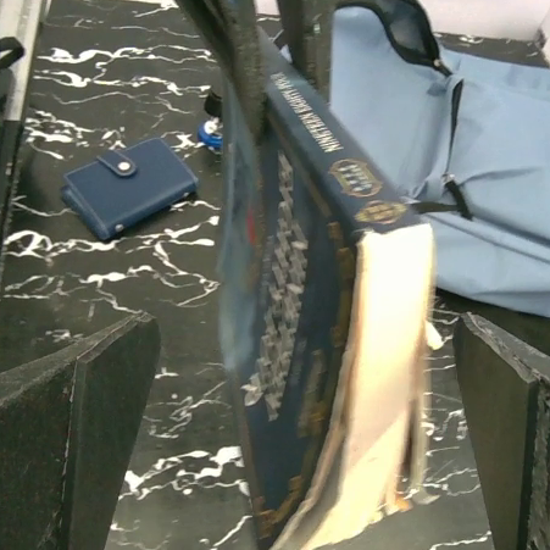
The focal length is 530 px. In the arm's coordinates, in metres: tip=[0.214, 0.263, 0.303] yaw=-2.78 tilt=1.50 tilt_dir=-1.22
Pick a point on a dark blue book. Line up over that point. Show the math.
Dark blue book: at (328, 245)
Going straight down, the gripper lands at: (303, 325)
Offset right in the image ≈ 0.001 m
Offset up in the image ≈ 0.008 m
Image right, in the arm's axes = (cos(yaw), sin(yaw)) = (cos(-2.78), sin(-2.78)) = (-0.935, -0.354)
Image up, in the arm's axes = (-sin(yaw), cos(yaw)) = (0.354, -0.935)
Move = offset right × image right + offset up × image up = 0.001 × (-0.935, -0.354) + 0.008 × (0.354, -0.935) = (0.002, -0.008) m
Goal = tip + move = (0.214, 0.263) + (0.002, -0.008) = (0.216, 0.255) m
Distance to move = √(0.002² + (-0.008)²) = 0.008 m
Lined up already (within 0.02 m)? 0.008 < 0.02, so yes
